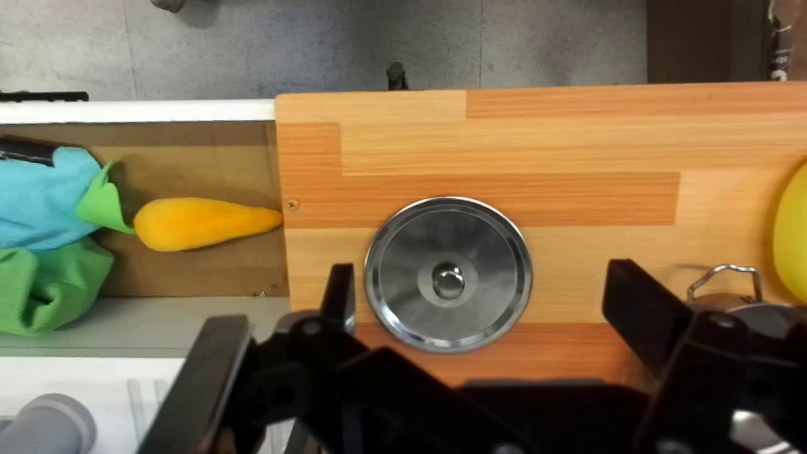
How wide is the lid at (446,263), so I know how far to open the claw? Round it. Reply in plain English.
The breadth of the lid at (446,263) is about 10 centimetres.
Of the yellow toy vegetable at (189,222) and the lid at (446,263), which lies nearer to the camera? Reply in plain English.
In the depth comparison of the yellow toy vegetable at (189,222) and the lid at (446,263), the closer one is the lid.
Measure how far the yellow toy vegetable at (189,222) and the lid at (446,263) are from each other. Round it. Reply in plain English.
Between the yellow toy vegetable at (189,222) and the lid at (446,263), the distance is 20 centimetres.
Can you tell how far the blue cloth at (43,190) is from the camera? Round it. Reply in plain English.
From the viewpoint of this photo, the blue cloth at (43,190) is 34 centimetres away.
